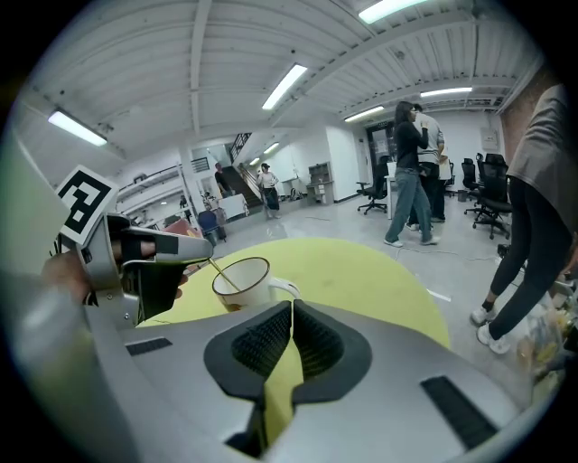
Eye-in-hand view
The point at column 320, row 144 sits 165 in from the camera.
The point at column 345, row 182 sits 180 in from the camera.
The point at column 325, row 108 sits 138 in from the camera.
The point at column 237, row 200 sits 155 in from the camera.
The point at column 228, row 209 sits 151 in from the camera.
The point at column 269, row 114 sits 132 in from the camera.
